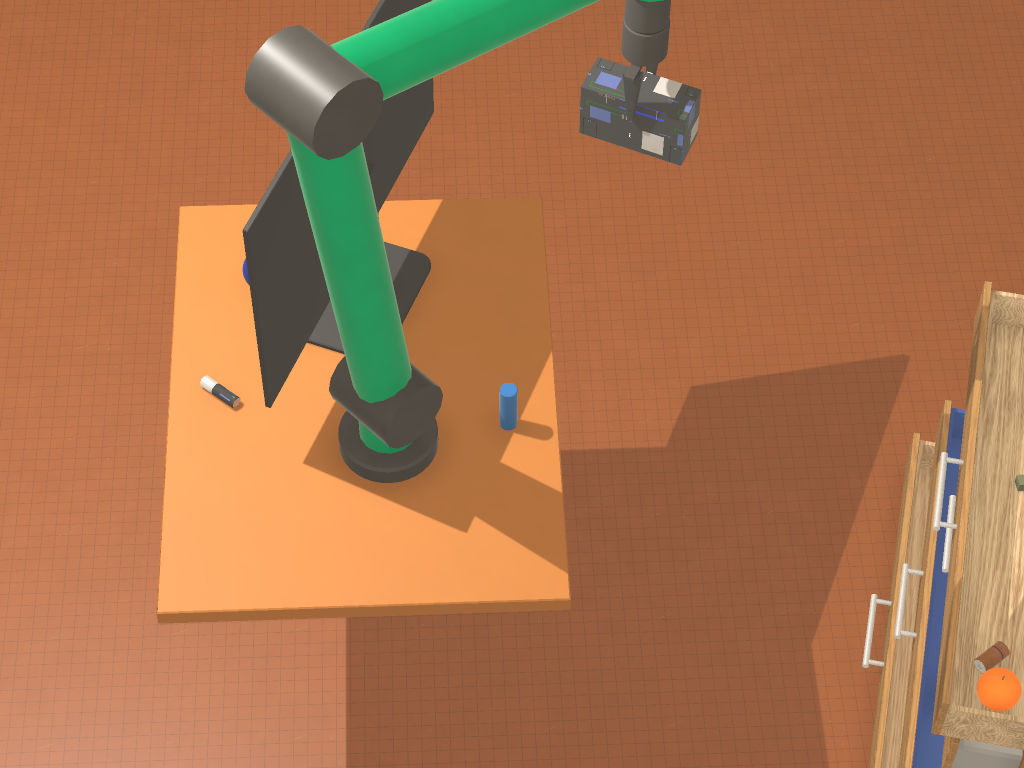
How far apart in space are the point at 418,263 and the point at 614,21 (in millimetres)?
1542

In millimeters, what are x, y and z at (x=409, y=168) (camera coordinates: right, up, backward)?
(-208, 437, -4552)

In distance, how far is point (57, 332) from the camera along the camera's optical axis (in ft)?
14.071

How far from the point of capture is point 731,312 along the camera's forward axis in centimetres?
433.6

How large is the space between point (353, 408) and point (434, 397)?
0.114 meters

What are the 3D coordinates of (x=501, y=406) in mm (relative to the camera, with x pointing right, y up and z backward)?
(-15, -32, -3221)

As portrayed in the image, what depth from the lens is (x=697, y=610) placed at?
12.904 feet

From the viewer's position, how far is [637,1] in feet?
9.814

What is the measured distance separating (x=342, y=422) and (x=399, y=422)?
0.506ft

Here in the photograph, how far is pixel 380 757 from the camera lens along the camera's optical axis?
375.5 centimetres

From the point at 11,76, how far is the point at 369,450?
73.76 inches

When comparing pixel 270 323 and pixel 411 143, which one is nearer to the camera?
pixel 270 323

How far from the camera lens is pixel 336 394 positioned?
3.138 m

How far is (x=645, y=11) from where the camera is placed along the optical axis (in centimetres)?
300.0

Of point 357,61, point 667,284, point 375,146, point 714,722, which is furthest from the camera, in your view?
point 667,284

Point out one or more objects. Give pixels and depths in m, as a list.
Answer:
- battery (220, 391): 3.277 m
- cylinder (508, 406): 3.213 m

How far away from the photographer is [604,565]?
3987 millimetres

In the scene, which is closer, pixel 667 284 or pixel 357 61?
pixel 357 61
